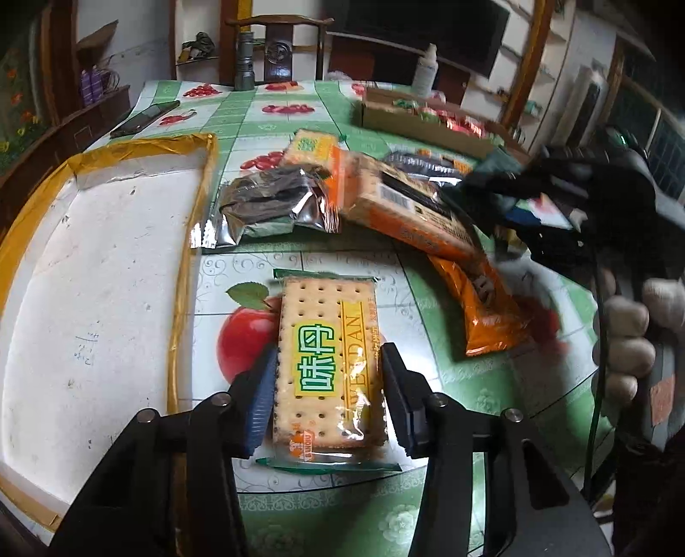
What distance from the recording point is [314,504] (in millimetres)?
86

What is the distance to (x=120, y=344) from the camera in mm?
112

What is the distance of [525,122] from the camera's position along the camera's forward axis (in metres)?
1.585

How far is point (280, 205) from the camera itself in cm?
16.4

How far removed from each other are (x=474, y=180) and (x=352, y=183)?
9.4 cm

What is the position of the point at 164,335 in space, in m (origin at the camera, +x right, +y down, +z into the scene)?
(-0.091, 0.030, 0.122)

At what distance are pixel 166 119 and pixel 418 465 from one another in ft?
1.815

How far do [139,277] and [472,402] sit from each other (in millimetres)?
221

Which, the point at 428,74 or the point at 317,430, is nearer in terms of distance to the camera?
the point at 317,430

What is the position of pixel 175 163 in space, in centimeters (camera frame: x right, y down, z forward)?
(-15.1, -11.5, 20.8)

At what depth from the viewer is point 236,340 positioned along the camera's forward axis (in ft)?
0.429

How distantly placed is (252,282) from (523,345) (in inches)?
7.63

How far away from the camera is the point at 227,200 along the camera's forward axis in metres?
0.167

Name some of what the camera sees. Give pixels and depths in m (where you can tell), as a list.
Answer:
- crumpled silver pouch (265, 205): 0.163 m
- cracker packet (330, 363): 0.109 m
- fruit-print tablecloth (428, 300): 0.164 m
- white foam box (98, 265)

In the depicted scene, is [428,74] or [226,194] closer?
[226,194]

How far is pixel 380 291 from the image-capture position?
0.534ft

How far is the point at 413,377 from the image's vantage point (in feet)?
0.301

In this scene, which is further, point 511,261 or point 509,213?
point 511,261
